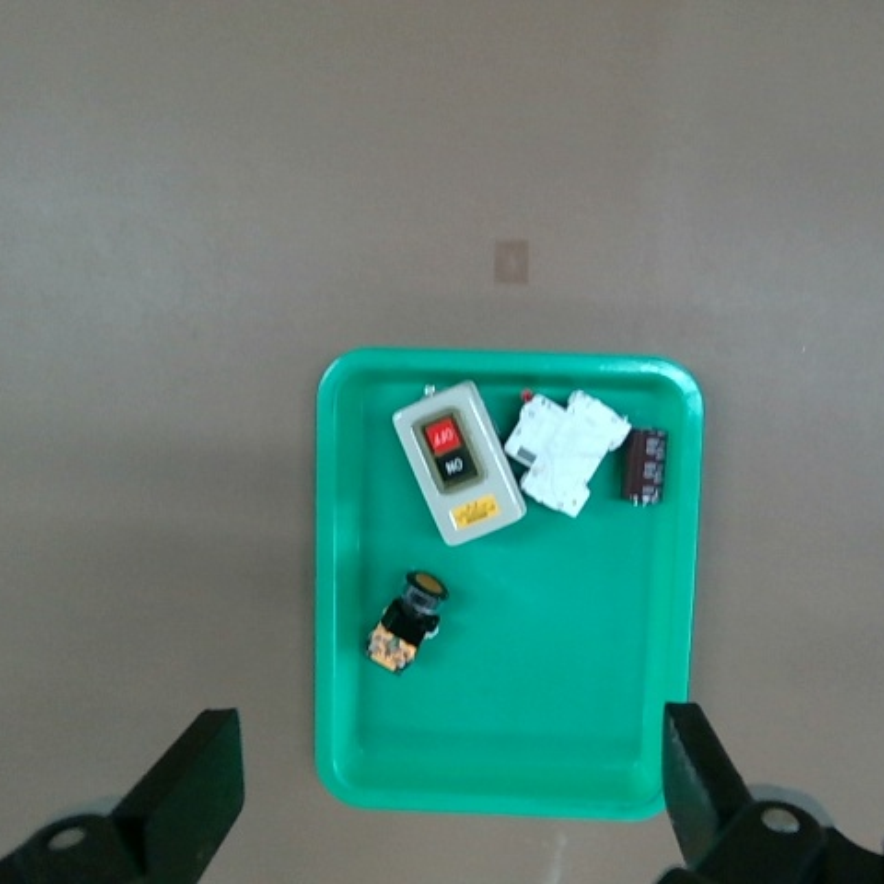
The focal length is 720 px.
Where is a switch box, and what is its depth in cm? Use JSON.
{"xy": [459, 465], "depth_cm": 46.2}
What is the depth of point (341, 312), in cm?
50.9
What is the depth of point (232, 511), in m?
0.526
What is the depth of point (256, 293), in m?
0.509
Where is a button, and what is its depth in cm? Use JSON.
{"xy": [406, 623], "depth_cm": 50.0}
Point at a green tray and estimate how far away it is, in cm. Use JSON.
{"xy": [516, 737], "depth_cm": 53.4}
